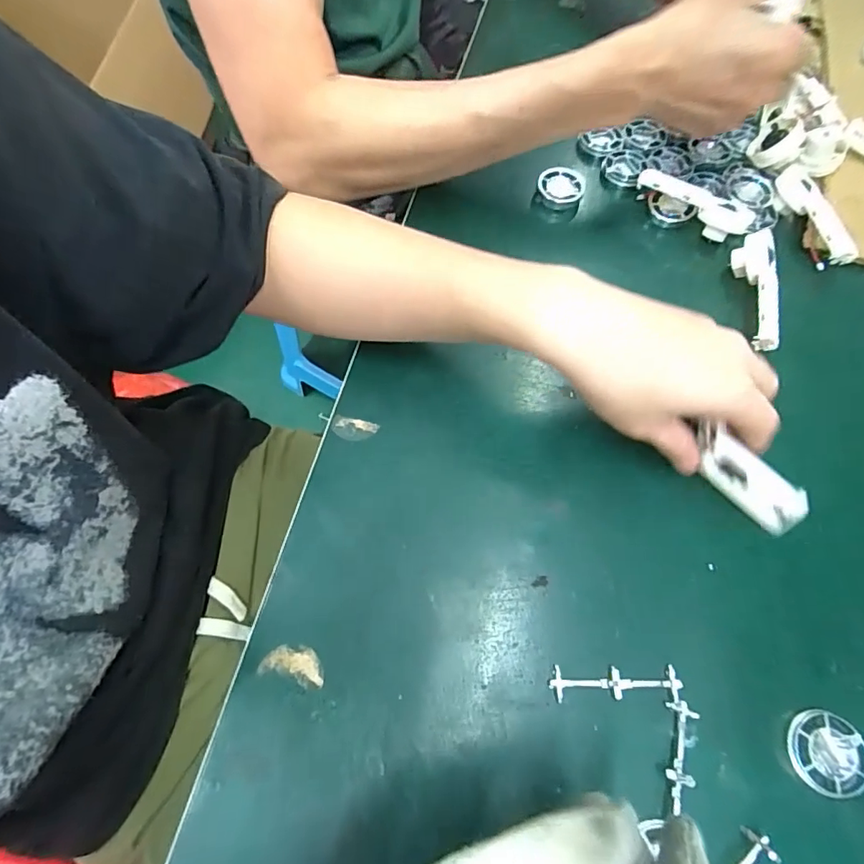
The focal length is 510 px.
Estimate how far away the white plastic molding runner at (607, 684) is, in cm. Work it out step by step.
Endpoints: (548, 685), (683, 685)
Actual span ≈ 7.5 cm
Apparent span = 683 - 548 = 135 px
Distance = focal length * actual span / apparent span = 510 * 7.5 / 135 = 28.3 cm
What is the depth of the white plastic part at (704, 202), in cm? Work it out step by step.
Endpoints: (636, 185), (749, 230)
Actual span ≈ 9.7 cm
Apparent span = sqrt((749 - 636)^2 + (230 - 185)^2) = 122 px
Distance = focal length * actual span / apparent span = 510 * 9.7 / 122 = 40.5 cm
